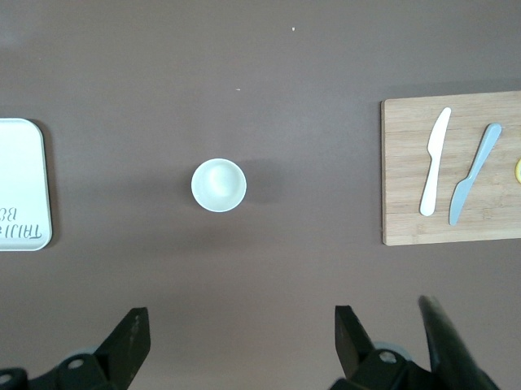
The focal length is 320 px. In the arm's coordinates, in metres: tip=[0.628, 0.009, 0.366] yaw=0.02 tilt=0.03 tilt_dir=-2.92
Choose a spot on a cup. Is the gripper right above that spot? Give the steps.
Cup: at (217, 180)
Spot straight below the gripper: (259, 205)
Offset right in the picture ≈ -0.068 m
Offset up in the picture ≈ 0.042 m
Picture right, in the arm's axes = (cos(yaw), sin(yaw)) = (cos(0.02), sin(0.02)) = (1.000, 0.020)
Picture up, in the arm's axes = (-sin(yaw), cos(yaw)) = (-0.020, 1.000)
Move = offset right · picture right + offset up · picture up = -0.068 · (1.000, 0.020) + 0.042 · (-0.020, 1.000) = (-0.069, 0.041) m
Target = tip + move = (0.628, 0.009) + (-0.069, 0.041) = (0.559, 0.050) m
Distance to move = √((-0.069)² + 0.041²) = 0.080 m
Lined up (within 0.02 m)? 0.080 ≥ 0.02, so no
